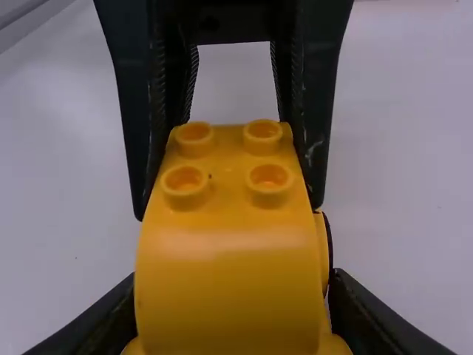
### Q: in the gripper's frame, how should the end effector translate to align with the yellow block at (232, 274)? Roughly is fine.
Move 0 centimeters to the left and 3 centimeters up to align with the yellow block at (232, 274).

